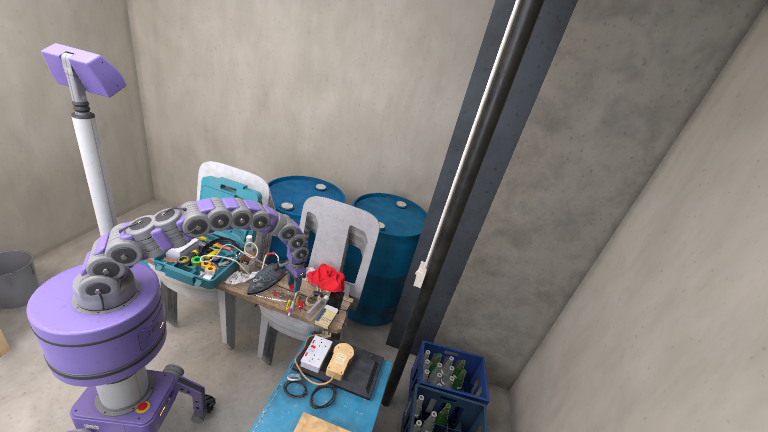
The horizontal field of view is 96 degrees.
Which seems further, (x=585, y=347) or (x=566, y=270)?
(x=566, y=270)

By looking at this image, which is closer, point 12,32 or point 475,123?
point 475,123

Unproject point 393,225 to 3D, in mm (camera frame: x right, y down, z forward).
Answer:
(60, 60, 2221)

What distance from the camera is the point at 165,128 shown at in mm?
2850

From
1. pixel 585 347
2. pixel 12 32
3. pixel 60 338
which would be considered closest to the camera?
pixel 60 338

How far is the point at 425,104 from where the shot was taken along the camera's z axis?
7.292 feet

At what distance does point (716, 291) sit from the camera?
100.2cm

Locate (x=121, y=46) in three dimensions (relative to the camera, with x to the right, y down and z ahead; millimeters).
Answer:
(-1878, -1213, 2507)

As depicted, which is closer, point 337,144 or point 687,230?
point 687,230

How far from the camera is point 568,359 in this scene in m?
1.686

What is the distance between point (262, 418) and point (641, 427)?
1.294 meters

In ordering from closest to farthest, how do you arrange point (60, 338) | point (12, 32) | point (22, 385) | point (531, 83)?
point (60, 338)
point (531, 83)
point (22, 385)
point (12, 32)

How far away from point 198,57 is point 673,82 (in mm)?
2752

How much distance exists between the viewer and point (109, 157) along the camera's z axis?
8.813ft

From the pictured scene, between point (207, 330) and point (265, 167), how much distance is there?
1.249 meters

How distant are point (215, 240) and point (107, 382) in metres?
0.856

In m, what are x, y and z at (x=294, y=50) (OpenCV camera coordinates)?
(-0.584, -1.080, 2.287)

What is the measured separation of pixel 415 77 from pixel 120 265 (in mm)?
1794

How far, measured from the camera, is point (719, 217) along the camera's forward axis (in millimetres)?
1076

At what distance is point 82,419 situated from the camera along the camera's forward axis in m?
1.336

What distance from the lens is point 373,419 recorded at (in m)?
1.402

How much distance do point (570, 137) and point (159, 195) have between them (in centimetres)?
333.5

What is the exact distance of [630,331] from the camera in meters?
1.310
